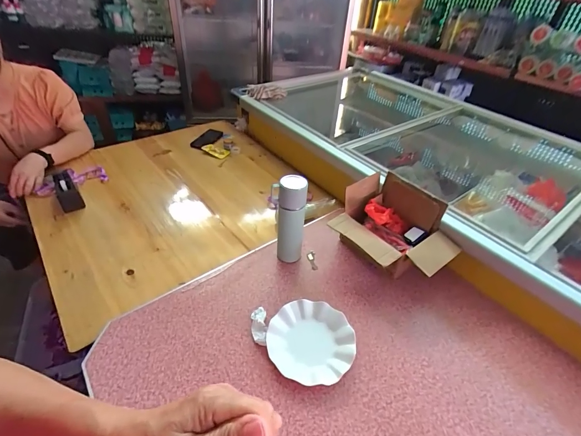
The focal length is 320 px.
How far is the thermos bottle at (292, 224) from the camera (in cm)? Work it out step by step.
Opposite edges: (294, 174), (287, 263)
Actual span ~ 22.4 cm
Apparent span = sqrt((294 - 287)**2 + (263 - 174)**2) = 89 px
Depth = focal length * actual span / apparent span = 320 * 22.4 / 89 = 80.5 cm
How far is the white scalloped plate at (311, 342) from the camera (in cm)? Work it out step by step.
Opposite edges: (266, 342), (356, 342)
Actual span ~ 19.4 cm
Apparent span = 356 - 266 = 90 px
Depth = focal length * actual span / apparent span = 320 * 19.4 / 90 = 69.0 cm
